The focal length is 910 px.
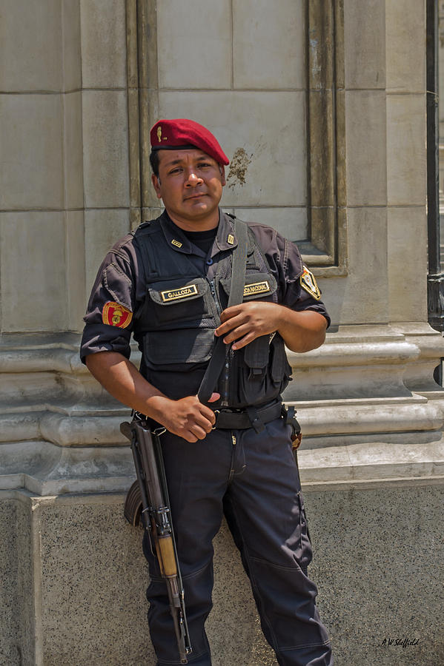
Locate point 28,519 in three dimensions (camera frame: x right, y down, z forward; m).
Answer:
(-0.84, 0.81, 3.95)

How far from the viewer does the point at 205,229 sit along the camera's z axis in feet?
11.6

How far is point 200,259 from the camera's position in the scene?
137 inches

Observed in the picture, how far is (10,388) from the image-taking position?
169 inches

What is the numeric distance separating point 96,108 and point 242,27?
0.78 m

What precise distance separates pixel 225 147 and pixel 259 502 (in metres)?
1.71

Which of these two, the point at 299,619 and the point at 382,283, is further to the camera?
the point at 382,283

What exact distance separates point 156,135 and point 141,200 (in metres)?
0.74

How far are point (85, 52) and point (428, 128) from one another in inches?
73.3

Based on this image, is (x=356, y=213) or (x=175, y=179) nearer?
(x=175, y=179)

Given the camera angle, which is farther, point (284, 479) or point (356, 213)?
point (356, 213)

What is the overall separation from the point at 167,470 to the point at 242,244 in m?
0.91

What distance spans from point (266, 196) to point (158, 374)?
1247mm

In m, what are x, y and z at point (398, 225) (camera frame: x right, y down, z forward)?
(0.88, -0.54, 4.55)

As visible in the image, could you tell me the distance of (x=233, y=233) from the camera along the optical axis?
355 cm

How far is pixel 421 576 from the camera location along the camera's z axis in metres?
4.11

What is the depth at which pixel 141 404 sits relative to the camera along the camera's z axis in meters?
3.29

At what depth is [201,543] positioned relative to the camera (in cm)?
345

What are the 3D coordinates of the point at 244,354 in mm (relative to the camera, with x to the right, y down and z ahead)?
(83, 82, 3400)

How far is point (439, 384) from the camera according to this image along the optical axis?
15.6 feet

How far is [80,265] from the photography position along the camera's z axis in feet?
13.8
